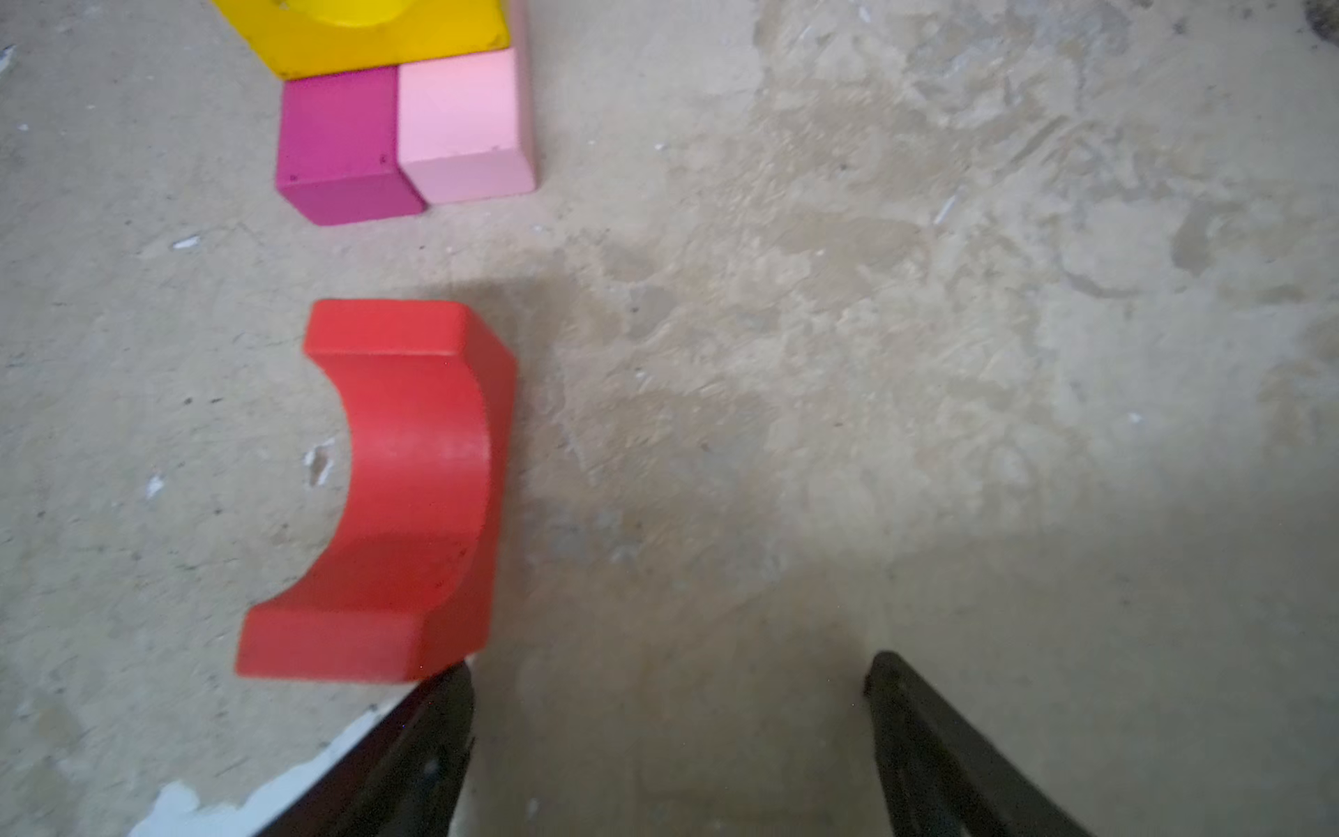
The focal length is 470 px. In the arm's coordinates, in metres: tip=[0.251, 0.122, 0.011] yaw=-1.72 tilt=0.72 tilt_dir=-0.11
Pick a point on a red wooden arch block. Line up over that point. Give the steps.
Red wooden arch block: pixel (383, 614)
Going straight down, the gripper lands at: (664, 679)
Offset right in the picture ~ -0.043 m
Offset up in the picture ~ 0.015 m
Picture right, in the arm's axes = (cos(yaw), sin(yaw)) = (cos(-1.72), sin(-1.72)) = (-0.149, -0.989)
Picture up, in the arm's axes = (-sin(yaw), cos(yaw)) = (0.989, -0.149)
Move = offset right * picture right + offset up * picture up = -0.043 * (-0.149, -0.989) + 0.015 * (0.989, -0.149) = (0.021, 0.040) m
New position = tip + move = (0.251, 0.122) + (0.021, 0.040) = (0.272, 0.162) m
Length of the move = sqrt(0.021**2 + 0.040**2) = 0.045 m
Lined up already (within 0.02 m)? 0.045 >= 0.02, so no
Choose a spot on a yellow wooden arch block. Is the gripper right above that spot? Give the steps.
Yellow wooden arch block: pixel (309, 36)
Going straight down, the gripper lands at: (664, 679)
Offset right in the picture ~ -0.078 m
Offset up in the picture ~ 0.130 m
Picture right, in the arm's axes = (cos(yaw), sin(yaw)) = (cos(-1.72), sin(-1.72)) = (-0.149, -0.989)
Picture up, in the arm's axes = (-sin(yaw), cos(yaw)) = (0.989, -0.149)
Move = offset right * picture right + offset up * picture up = -0.078 * (-0.149, -0.989) + 0.130 * (0.989, -0.149) = (0.140, 0.058) m
New position = tip + move = (0.251, 0.122) + (0.140, 0.058) = (0.391, 0.180) m
Length of the move = sqrt(0.140**2 + 0.058**2) = 0.152 m
Lined up (within 0.02 m)? 0.152 >= 0.02, so no
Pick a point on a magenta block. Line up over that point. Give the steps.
Magenta block: pixel (341, 178)
Going straight down, the gripper lands at: (664, 679)
Offset right in the picture ~ -0.074 m
Offset up in the picture ~ 0.102 m
Picture right, in the arm's axes = (cos(yaw), sin(yaw)) = (cos(-1.72), sin(-1.72)) = (-0.149, -0.989)
Picture up, in the arm's axes = (-sin(yaw), cos(yaw)) = (0.989, -0.149)
Move = offset right * picture right + offset up * picture up = -0.074 * (-0.149, -0.989) + 0.102 * (0.989, -0.149) = (0.112, 0.058) m
New position = tip + move = (0.251, 0.122) + (0.112, 0.058) = (0.363, 0.180) m
Length of the move = sqrt(0.112**2 + 0.058**2) = 0.126 m
Lined up already (within 0.02 m)? 0.126 >= 0.02, so no
